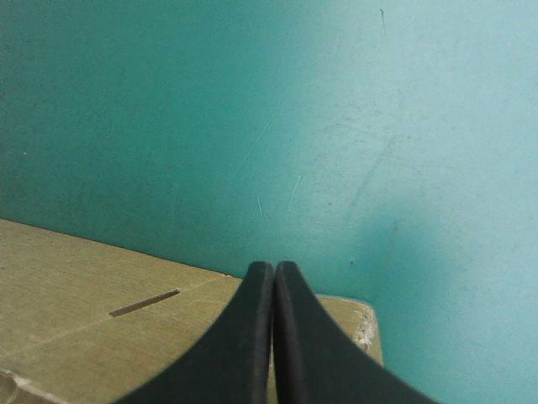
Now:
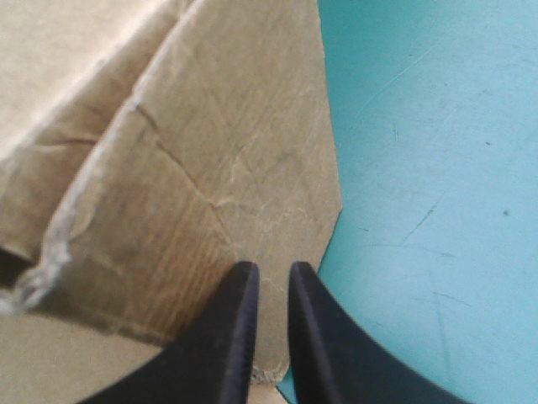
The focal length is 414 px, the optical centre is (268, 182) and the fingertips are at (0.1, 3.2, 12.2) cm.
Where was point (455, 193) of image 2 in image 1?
[313, 251]
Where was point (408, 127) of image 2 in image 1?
[268, 201]
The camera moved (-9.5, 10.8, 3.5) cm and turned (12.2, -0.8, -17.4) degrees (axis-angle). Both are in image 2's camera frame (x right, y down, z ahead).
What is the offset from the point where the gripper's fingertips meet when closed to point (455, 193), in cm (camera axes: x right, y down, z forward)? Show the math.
Match in image 1: (313, 251)
Lens distortion: small
With the camera's turn undone = (313, 251) rotated by (-12.2, 0.8, 17.4) degrees = (284, 357)
Shift in x = 284 − 455 = -171 px
Pixels from centre = 284 − 268 = 16 px
Depth = (focal length × move right − pixels from centre × move ahead) ÷ shift = (414 × (-9.5) − 16 × 3.5) ÷ (-171) = (-3933 − 56) ÷ (-171) = -3989 ÷ (-171) = 23.3 cm
Right of the camera = (x − centre x) × depth ÷ focal length = (455 − 268) × 23.3 ÷ 414 = 10.5 cm
Down from the camera = (y − centre y) × depth ÷ focal length = (193 − 182) × 23.3 ÷ 414 = 0.6 cm
Offset = (right, down, depth) − fingertips = (10.5, 0.6, 23.3) − (0.1, 3.2, 12.2) = (10.4, -2.6, 11.1) cm
Is that point where the fingertips would close? no
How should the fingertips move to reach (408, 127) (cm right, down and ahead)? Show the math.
Match in image 1: (268, 201)
Lens distortion: small
With the camera's turn undone = (268, 201) rotated by (-12.2, 0.8, 17.4) degrees = (254, 290)
Shift in y = 290 − 127 = 163 px
Pixels from centre = 290 − 182 = 108 px
Depth = (focal length × move down − pixels from centre × move ahead) ÷ shift = (414 × 10.8 − 108 × 3.5) ÷ 163 = (4471.2 − 378) ÷ 163 = 4093.2 ÷ 163 = 25.1 cm
Right of the camera = (x − centre x) × depth ÷ focal length = (408 − 268) × 25.1 ÷ 414 = 8.5 cm
Down from the camera = (y − centre y) × depth ÷ focal length = (127 − 182) × 25.1 ÷ 414 = -3.3 cm
Offset = (right, down, depth) − fingertips = (8.5, -3.3, 25.1) − (0.1, 3.2, 12.2) = (8.4, -6.5, 12.9) cm
Is that point where the fingertips would close? no
